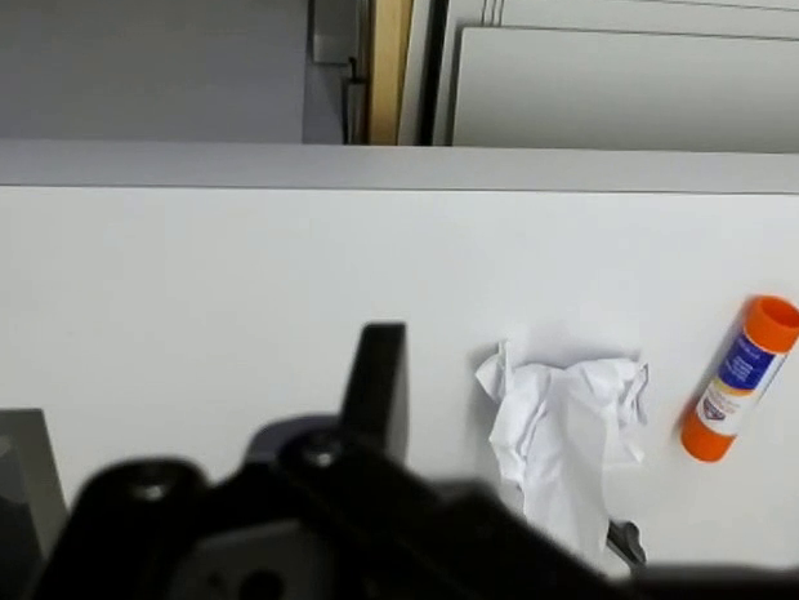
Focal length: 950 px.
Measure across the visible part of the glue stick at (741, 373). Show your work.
Real size ≈ 10.0 cm
Edge pixels: (692, 454), (786, 301)
Size in the image = √((786 - 692)² + (454 - 301)²) = 180 px
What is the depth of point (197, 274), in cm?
43.4
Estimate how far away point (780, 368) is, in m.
0.492
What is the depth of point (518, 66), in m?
0.540
